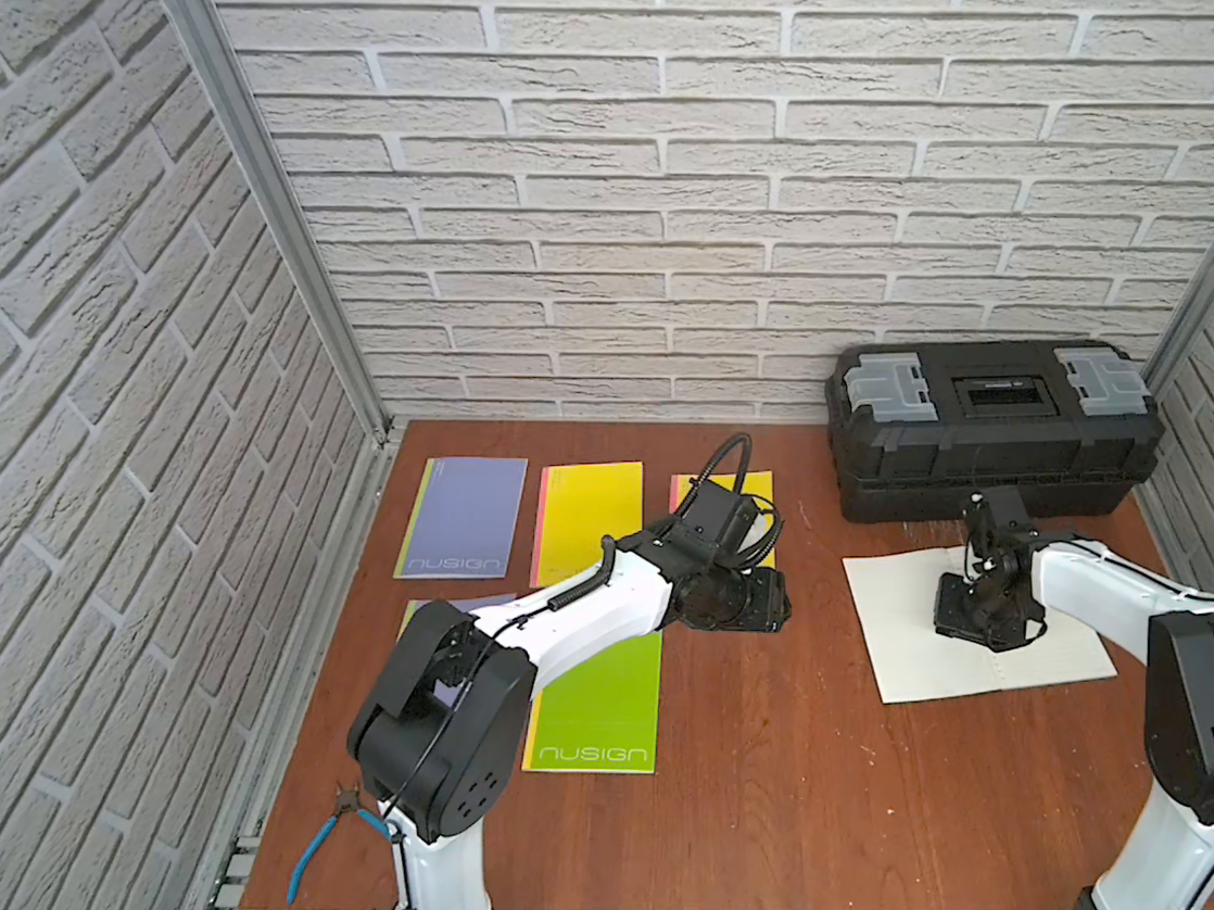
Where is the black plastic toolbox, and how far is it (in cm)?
(920, 429), 99.5 cm
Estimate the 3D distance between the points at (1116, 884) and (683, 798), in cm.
42.9
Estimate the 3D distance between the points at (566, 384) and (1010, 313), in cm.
66.4
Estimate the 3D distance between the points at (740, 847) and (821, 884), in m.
0.092
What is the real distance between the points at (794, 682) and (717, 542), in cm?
30.9
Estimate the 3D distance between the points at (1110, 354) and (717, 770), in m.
0.769
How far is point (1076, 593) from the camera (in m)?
0.661
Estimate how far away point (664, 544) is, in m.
0.703
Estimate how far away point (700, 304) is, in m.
1.111
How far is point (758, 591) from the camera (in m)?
0.819
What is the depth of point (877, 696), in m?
0.947
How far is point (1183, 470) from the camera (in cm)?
113.2
